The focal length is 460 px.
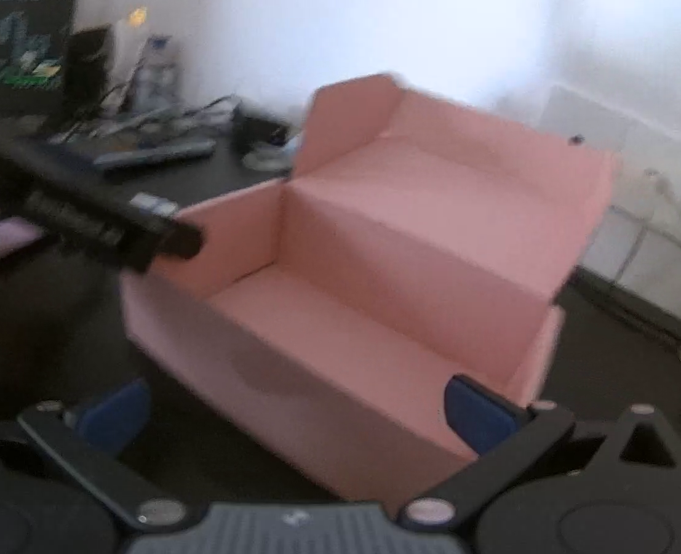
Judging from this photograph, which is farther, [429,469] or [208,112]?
[208,112]

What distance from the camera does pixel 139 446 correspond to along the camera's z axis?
162 millimetres

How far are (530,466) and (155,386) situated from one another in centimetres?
16.9

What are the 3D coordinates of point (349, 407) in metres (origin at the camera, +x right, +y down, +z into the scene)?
(0.004, 0.043, 0.147)

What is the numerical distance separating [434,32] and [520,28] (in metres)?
0.095

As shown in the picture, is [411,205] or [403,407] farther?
[411,205]

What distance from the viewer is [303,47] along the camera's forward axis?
52.2 cm

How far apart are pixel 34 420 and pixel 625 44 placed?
1.616ft

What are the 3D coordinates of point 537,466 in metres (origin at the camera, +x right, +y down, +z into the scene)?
(0.036, 0.034, 0.072)

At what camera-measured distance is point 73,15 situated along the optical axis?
19.09 inches

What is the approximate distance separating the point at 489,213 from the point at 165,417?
20.3 cm

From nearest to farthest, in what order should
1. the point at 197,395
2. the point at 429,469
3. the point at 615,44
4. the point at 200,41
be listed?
the point at 429,469 → the point at 197,395 → the point at 615,44 → the point at 200,41

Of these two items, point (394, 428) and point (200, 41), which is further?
point (200, 41)

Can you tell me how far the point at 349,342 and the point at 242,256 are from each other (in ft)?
0.262

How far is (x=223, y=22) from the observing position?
57.1 cm

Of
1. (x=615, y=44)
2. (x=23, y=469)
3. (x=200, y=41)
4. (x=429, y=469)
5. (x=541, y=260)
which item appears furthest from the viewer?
(x=200, y=41)

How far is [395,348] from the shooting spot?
0.815ft

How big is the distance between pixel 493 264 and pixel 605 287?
250 mm

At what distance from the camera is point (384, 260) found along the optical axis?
0.821 ft

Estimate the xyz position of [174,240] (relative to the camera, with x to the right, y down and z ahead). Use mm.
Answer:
(-72, -16, 188)

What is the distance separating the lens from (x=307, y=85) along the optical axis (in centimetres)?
54.0

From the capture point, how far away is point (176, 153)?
411mm

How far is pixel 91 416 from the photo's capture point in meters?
0.087
